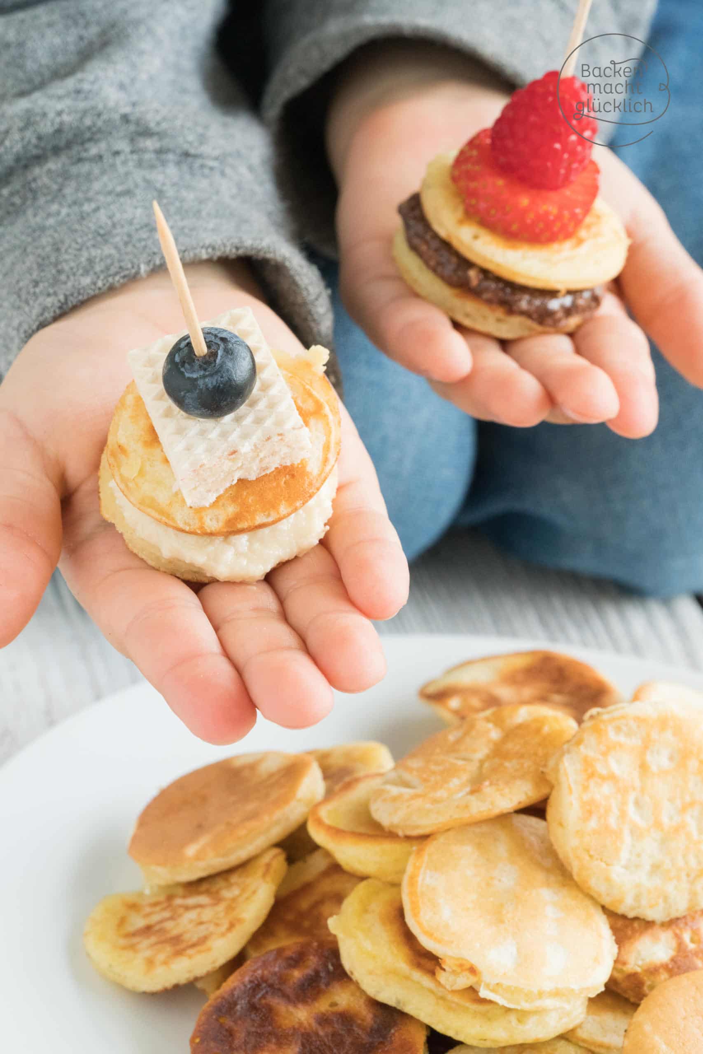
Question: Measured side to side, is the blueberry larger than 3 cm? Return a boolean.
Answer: False

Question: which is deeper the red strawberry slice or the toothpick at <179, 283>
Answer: red strawberry slice

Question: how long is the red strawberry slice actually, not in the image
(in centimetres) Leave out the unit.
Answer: 2.7

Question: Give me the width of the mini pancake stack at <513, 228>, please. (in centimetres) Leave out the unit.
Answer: 4.3

